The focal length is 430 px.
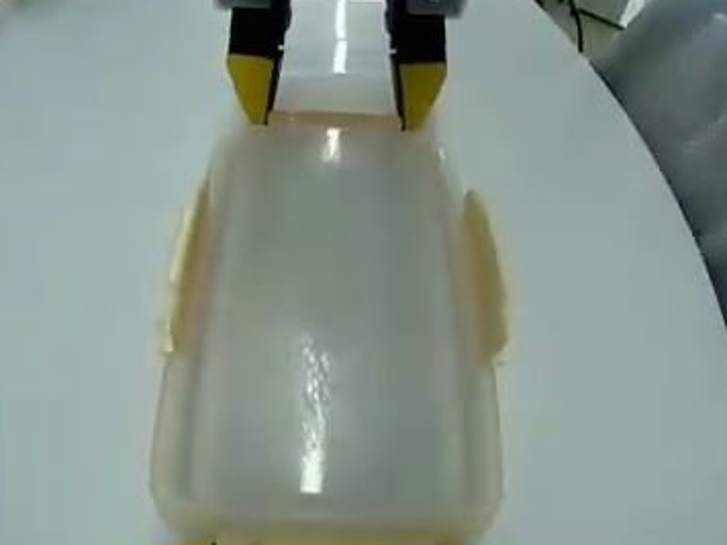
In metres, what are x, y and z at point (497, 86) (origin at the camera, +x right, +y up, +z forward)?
(0.089, 0.126, 0.259)

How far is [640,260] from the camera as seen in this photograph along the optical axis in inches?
7.53

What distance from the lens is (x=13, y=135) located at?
0.685 ft

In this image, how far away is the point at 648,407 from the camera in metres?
0.147

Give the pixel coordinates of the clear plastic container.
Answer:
(329, 335)

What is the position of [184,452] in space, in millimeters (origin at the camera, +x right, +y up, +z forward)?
(-56, -55, 118)

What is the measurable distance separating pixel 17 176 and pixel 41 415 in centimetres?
15.3

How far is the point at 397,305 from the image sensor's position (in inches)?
5.74

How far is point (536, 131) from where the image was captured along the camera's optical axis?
0.235 meters

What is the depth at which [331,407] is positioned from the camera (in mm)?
126

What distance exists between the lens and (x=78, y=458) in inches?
4.52

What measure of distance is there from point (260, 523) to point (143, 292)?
98mm

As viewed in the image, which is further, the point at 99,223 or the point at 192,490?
the point at 99,223

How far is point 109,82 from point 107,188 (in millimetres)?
116

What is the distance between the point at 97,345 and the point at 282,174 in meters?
0.101

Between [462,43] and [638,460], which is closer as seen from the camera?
[638,460]

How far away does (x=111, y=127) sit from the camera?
0.209m
